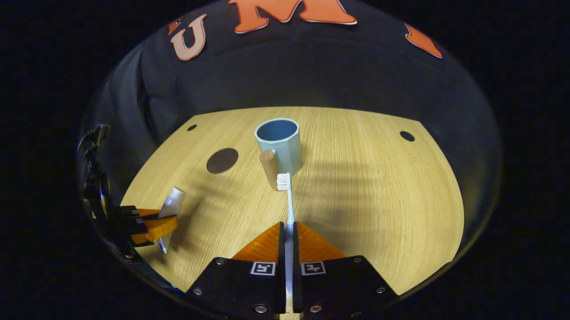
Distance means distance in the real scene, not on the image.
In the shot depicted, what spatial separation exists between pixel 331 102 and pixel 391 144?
0.826 ft

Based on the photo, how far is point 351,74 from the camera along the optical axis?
0.992 feet

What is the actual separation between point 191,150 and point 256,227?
0.338 m

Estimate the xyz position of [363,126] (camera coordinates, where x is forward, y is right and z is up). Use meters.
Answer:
(0.356, 0.223, 0.124)

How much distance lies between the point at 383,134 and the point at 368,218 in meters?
0.273

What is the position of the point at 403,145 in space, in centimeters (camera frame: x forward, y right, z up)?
(27.9, 31.0, 5.5)

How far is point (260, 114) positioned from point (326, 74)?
268 mm

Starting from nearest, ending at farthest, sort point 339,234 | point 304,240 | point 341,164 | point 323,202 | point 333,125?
1. point 304,240
2. point 339,234
3. point 323,202
4. point 341,164
5. point 333,125

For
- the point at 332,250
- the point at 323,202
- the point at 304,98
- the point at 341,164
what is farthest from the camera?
the point at 304,98

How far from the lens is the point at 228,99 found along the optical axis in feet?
1.674

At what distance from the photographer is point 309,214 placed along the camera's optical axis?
0.202m

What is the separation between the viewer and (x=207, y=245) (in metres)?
0.172

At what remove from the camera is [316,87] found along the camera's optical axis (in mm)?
385

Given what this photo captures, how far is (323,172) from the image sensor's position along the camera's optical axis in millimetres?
258

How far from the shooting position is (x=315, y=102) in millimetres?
443

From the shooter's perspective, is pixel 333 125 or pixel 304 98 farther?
pixel 304 98

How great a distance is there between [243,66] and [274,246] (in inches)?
21.18

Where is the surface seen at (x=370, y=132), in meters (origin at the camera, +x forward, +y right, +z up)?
(0.331, 0.228, 0.096)

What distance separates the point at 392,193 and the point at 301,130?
0.279m

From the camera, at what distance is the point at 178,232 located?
0.186 metres

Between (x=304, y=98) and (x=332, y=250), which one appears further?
(x=304, y=98)

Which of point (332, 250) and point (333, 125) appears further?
point (333, 125)

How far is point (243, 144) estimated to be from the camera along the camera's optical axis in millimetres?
348
